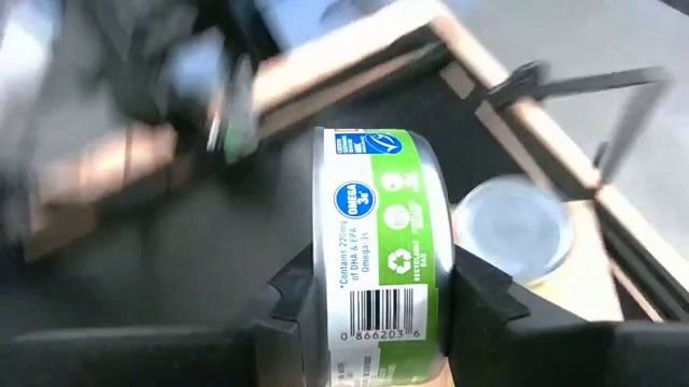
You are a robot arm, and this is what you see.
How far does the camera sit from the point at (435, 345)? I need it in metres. 0.08 m
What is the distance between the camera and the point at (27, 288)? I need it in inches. 19 in
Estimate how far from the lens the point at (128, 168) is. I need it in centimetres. 52 cm
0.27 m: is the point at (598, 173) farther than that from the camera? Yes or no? yes
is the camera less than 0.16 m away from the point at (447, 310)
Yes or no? yes
